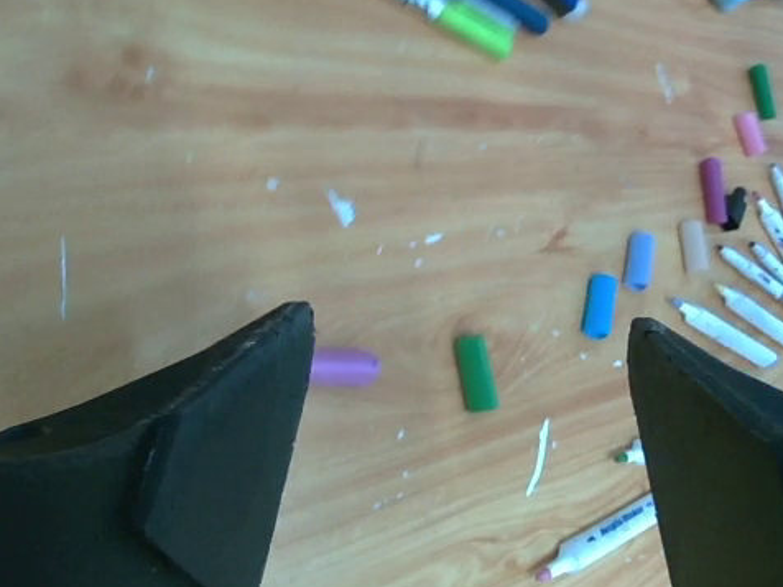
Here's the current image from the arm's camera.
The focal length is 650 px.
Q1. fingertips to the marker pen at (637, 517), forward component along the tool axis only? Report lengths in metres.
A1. Roughly 0.017 metres.

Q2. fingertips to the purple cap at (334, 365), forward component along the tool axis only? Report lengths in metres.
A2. Roughly 0.026 metres.

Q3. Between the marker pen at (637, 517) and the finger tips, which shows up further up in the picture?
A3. The finger tips are further up in the picture.

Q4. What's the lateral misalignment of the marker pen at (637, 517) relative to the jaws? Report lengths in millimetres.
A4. Roughly 79 millimetres to the right.

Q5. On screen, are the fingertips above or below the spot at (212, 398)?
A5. The fingertips appear above the spot at (212, 398) in the photo.

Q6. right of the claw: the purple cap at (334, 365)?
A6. No.

